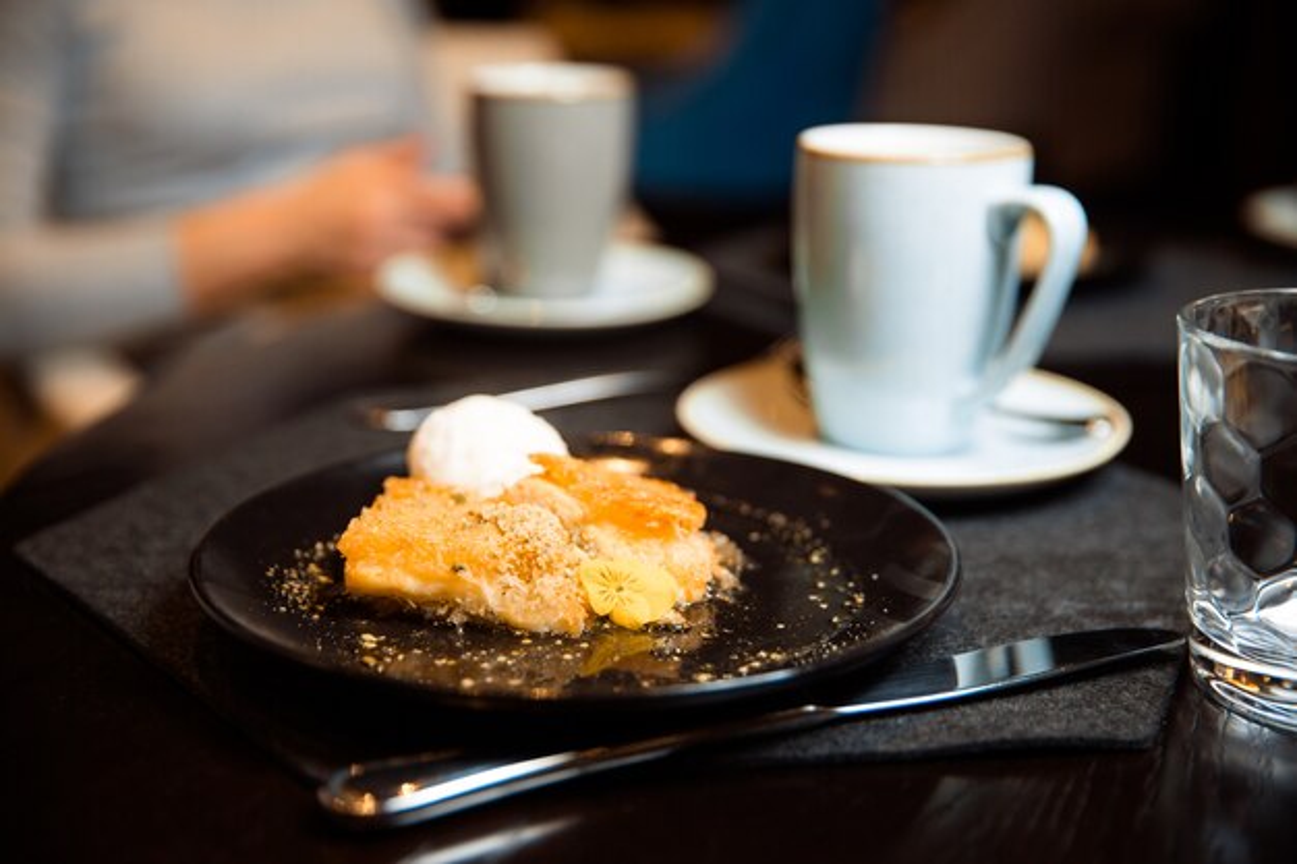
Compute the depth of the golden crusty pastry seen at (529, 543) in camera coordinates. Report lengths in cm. 57.1 cm
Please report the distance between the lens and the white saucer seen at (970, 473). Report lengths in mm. 697 mm
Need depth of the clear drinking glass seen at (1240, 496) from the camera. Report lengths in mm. 557 mm
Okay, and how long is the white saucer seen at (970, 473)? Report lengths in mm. 157 mm
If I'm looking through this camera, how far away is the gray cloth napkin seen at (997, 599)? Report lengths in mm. 615 mm
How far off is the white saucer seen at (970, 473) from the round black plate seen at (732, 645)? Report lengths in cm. 17.3 cm
